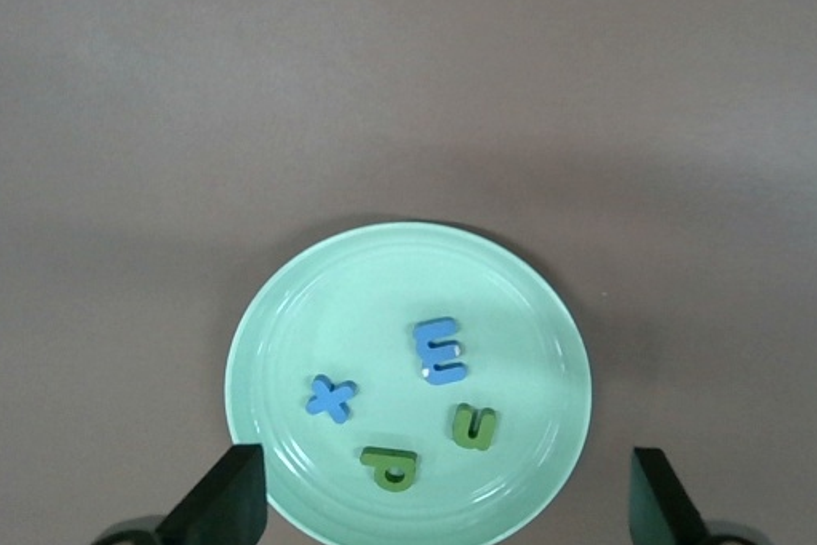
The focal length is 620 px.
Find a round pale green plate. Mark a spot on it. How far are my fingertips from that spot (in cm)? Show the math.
Where the fingertips would meet: pixel (447, 482), depth ≈ 16.4 cm
Round pale green plate: pixel (338, 314), depth ≈ 35.1 cm
Forward = object depth − fingertip depth = 35.1 − 16.4 = 18.7 cm
Right of the fingertips ≈ -7.4 cm
Down from the fingertips ≈ -2.5 cm
Distance = √(forward² + right² + down²) = √(18.7² + (-7.4)² + (-2.5)²) = 20.3 cm
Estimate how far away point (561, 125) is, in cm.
34.0
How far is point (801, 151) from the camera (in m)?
0.348
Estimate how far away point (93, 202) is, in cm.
33.7
